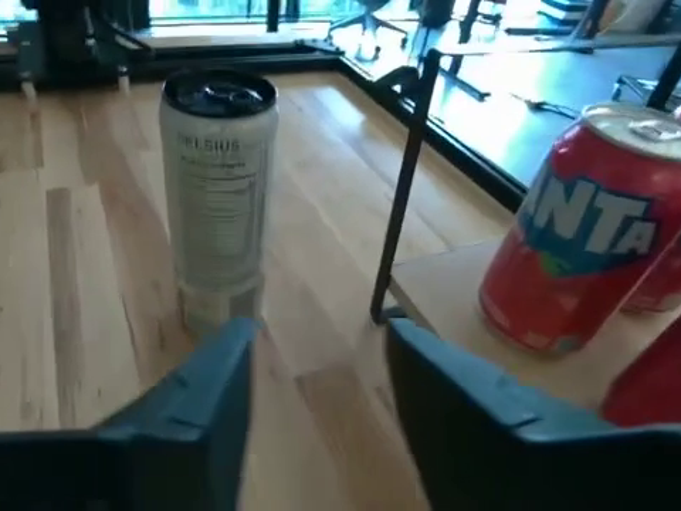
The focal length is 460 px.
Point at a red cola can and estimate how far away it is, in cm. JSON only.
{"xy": [622, 189], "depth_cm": 18.7}
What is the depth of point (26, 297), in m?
0.31
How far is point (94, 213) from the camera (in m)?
0.39
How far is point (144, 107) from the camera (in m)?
0.55
